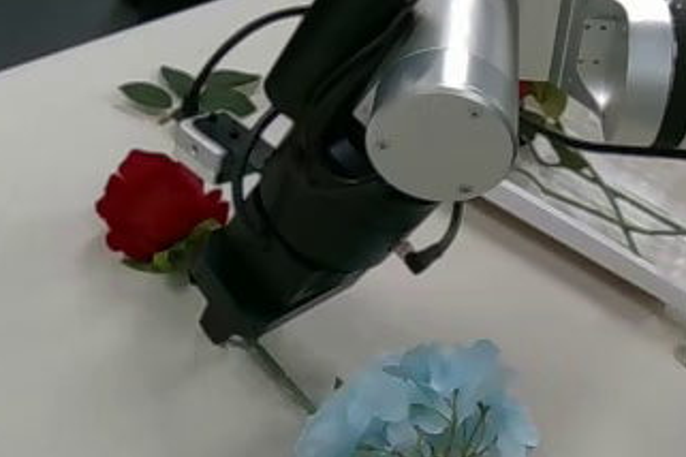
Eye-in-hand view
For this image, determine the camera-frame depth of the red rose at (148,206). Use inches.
about 21.9 in
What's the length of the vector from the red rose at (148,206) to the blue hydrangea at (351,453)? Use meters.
about 0.222 m
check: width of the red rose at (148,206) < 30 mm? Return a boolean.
false
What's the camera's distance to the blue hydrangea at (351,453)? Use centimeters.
about 45.8 cm
